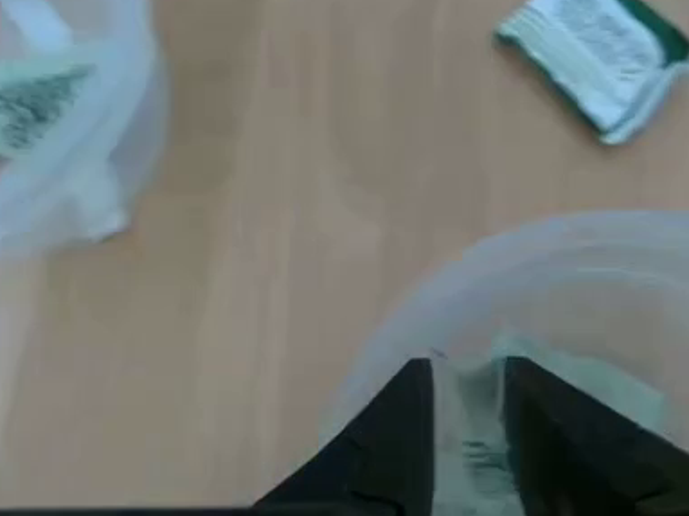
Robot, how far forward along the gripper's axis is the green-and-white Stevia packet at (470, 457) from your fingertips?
About 2.3 cm
